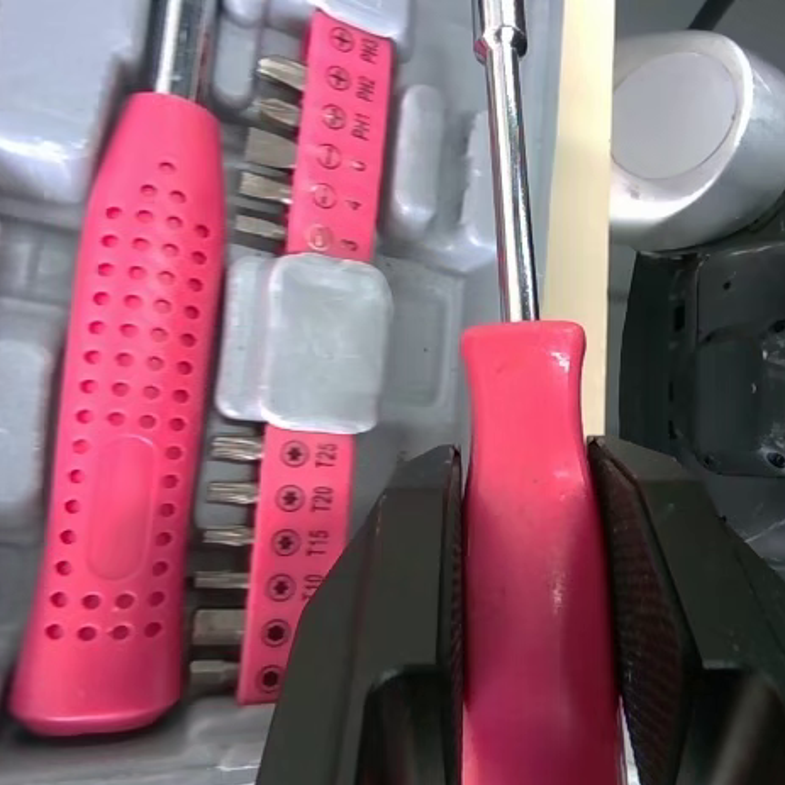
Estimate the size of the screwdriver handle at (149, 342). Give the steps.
True size ~ 10.8 cm
Endpoints: (90, 732), (186, 100)
Size in the image = sqrt((186 - 90)**2 + (732 - 100)**2) = 639 px
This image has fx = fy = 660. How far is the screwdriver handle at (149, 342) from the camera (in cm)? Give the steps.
Distance = focal length * true size / size in the image = 660 * 10.8 / 639 = 11.2 cm
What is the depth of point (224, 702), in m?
0.117
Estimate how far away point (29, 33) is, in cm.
11.1
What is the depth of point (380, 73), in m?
0.134
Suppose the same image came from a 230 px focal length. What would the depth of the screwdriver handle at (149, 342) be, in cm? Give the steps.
Distance = focal length * true size / size in the image = 230 * 10.8 / 639 = 3.9 cm
